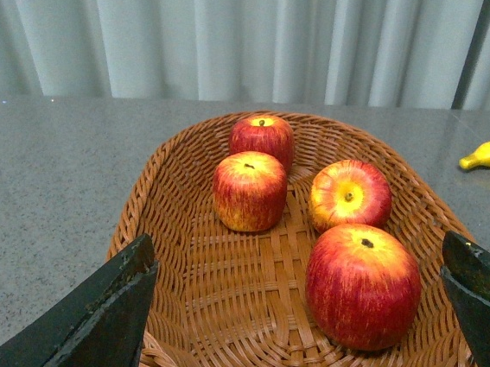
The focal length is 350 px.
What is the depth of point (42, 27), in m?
0.60
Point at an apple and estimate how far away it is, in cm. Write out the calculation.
Pixel: (363, 276)
Endpoints: (354, 348), (371, 226)
Apparent span = sqrt((371 - 354)^2 + (348 - 226)^2) = 123 px
Actual span ≈ 7.3 cm
Distance from the camera = focal length * actual span / apparent span = 350 * 7.3 / 123 = 20.8 cm
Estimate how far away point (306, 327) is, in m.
0.23
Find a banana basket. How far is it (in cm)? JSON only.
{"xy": [229, 306], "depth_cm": 24.1}
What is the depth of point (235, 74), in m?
0.65
